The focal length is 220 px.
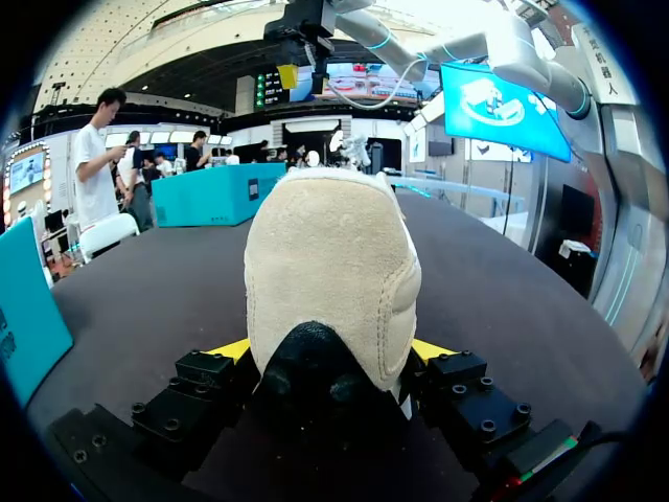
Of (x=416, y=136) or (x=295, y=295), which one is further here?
(x=416, y=136)

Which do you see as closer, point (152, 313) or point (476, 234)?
point (152, 313)

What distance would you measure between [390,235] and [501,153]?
4.230 m

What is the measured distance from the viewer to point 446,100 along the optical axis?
117.3cm

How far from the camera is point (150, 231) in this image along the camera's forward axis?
0.467 m

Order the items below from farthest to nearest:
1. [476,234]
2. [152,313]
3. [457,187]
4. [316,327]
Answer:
[457,187] > [476,234] > [152,313] > [316,327]

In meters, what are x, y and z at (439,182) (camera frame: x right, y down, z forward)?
(1.155, -0.796, 2.101)

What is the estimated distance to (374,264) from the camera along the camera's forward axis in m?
0.067

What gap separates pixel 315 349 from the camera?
6.2 cm

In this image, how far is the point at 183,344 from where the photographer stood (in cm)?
14.1

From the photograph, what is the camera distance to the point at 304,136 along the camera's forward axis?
5.944 m

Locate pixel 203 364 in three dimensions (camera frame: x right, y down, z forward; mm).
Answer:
(-47, 39, 64)

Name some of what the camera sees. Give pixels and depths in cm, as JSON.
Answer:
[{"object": "table", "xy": [502, 303], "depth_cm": 18.9}, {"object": "shoe", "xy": [329, 267], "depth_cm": 6.8}, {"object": "shoebox", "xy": [214, 196], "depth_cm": 43.8}]

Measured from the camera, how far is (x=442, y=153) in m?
4.888

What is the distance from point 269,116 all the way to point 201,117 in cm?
257.5

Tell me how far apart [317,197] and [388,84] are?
20.617ft

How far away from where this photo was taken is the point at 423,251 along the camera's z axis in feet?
1.074

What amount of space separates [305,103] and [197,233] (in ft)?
23.339
